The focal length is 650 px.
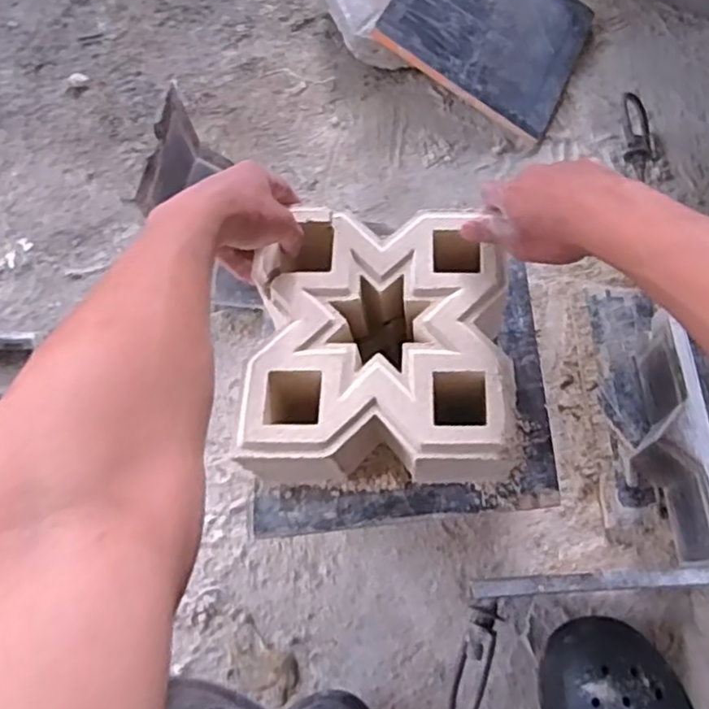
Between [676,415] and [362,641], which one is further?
[362,641]

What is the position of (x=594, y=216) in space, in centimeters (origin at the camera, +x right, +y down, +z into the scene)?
(15.0, -8.6, 38.1)

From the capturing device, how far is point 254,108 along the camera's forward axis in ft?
2.726

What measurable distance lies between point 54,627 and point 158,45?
2.831 ft

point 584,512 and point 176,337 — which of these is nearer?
point 176,337

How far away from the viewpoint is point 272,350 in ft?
1.628

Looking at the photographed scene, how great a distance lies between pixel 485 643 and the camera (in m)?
0.558

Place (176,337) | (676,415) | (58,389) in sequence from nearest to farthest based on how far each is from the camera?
(58,389)
(176,337)
(676,415)

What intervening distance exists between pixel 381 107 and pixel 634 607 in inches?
24.92

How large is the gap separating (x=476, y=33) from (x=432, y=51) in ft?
0.235

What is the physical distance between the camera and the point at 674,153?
0.772 meters

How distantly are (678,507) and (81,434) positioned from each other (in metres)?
0.555

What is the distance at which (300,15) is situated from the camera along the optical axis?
34.30 inches

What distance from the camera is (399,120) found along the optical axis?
80.8 centimetres

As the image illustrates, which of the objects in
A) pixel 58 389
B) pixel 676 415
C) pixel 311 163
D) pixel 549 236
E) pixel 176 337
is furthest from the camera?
pixel 311 163

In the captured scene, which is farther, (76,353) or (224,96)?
(224,96)

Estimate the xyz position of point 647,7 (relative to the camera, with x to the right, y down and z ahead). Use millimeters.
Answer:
(429, -506, 848)

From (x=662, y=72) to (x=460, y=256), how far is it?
1.780 feet

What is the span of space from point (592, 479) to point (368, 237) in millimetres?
343

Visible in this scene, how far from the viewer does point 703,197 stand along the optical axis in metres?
0.753

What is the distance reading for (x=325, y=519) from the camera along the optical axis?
0.555 metres

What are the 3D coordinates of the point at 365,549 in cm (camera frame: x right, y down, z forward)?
(1.5, 18.0, 65.4)

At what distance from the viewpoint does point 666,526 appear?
25.06 inches
